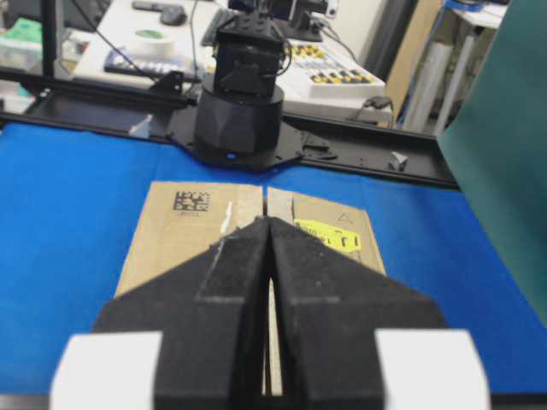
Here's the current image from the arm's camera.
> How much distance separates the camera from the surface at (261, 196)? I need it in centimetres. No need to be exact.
I'd estimate 51 centimetres.
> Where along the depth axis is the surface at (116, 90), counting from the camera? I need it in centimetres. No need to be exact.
94 centimetres, roughly.
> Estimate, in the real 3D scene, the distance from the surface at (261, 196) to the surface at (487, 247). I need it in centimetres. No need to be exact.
Roughly 38 centimetres in a straight line.
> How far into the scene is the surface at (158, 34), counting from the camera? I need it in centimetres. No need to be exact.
Close to 125 centimetres.
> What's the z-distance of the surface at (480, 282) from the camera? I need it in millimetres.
I'd estimate 672 millimetres.
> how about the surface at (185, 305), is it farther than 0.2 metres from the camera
Nope
